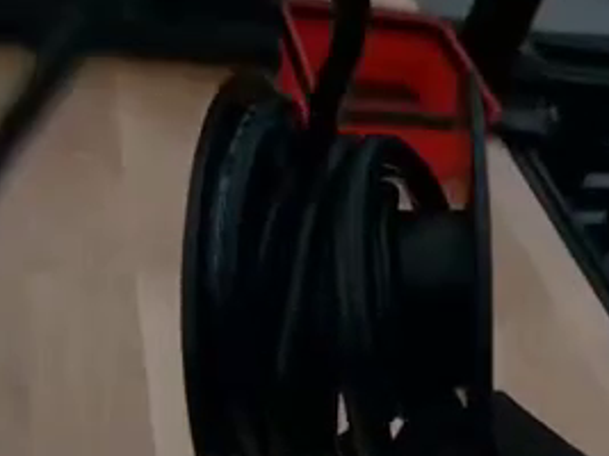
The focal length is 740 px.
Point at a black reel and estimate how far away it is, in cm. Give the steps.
Position in the image: (338, 281)
Opposite edges: (183, 300), (489, 300)
Apparent size = 489 − 183 = 306 px
Real size ≈ 4.2 cm
Distance = focal length × real size ÷ apparent size = 740 × 4.2 ÷ 306 = 10.2 cm
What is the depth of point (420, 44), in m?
0.483
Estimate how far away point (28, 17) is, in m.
0.415
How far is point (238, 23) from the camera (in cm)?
46.7
